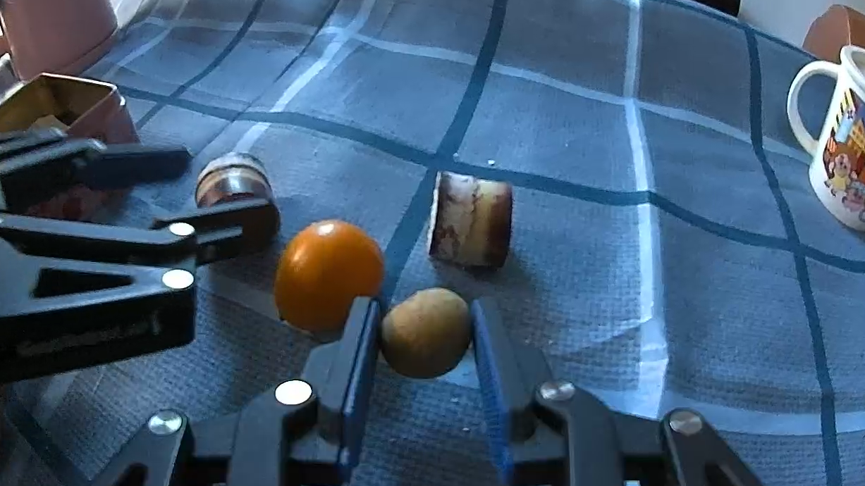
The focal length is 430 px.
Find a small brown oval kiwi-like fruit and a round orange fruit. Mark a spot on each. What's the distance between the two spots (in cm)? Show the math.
Small brown oval kiwi-like fruit: pixel (426, 334), depth ≈ 10.9 cm
Round orange fruit: pixel (328, 276), depth ≈ 13.4 cm
Difference in the image plane ≈ 3.3 cm
Depth difference = 13.4 - 10.9 = 2.5 cm
Straight-line distance = sqrt(difference in the image plane^2 + depth difference^2) = sqrt(3.3^2 + 2.5^2) = 4.1 cm
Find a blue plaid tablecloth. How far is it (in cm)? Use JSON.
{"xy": [576, 112], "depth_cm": 25.0}
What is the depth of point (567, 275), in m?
0.164
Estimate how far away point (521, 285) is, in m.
0.162
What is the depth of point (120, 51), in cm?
33.5
